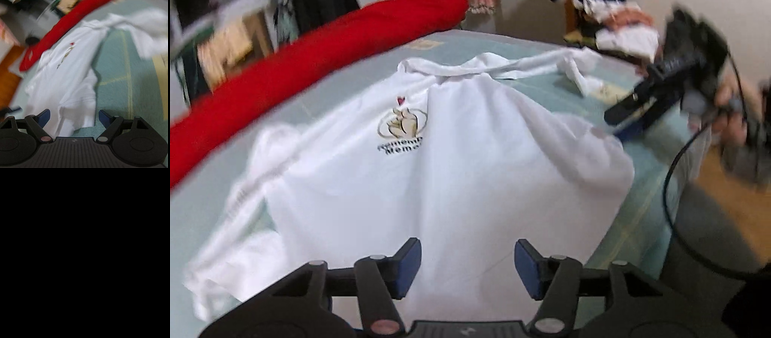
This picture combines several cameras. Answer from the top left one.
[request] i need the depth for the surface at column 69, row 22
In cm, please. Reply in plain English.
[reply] From the viewpoint of this photo, the surface at column 69, row 22 is 63.7 cm away.
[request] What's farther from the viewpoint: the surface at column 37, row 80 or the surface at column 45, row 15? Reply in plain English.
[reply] Ranking the surface at column 37, row 80 and the surface at column 45, row 15 by depth, the farther comes out as the surface at column 45, row 15.
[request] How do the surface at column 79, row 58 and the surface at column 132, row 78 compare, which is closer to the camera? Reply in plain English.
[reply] Of the two, the surface at column 79, row 58 and the surface at column 132, row 78, the one nearest the camera is the surface at column 132, row 78.
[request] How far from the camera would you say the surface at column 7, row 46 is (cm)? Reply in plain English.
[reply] In this image, the depth of the surface at column 7, row 46 is roughly 134.9 cm.
